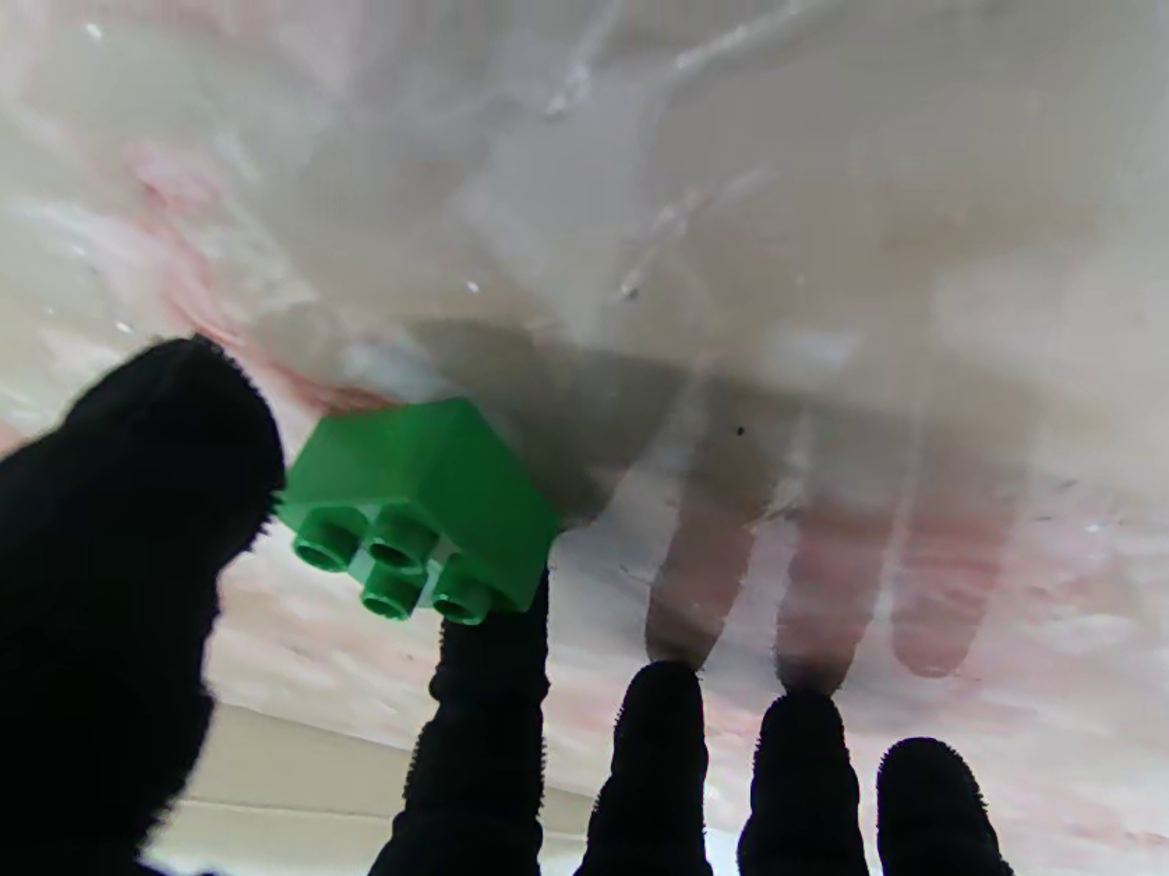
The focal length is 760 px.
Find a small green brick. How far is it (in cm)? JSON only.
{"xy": [415, 511], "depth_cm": 11.2}
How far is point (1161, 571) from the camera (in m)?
0.111
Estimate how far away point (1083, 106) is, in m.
0.064
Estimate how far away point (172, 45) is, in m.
0.082
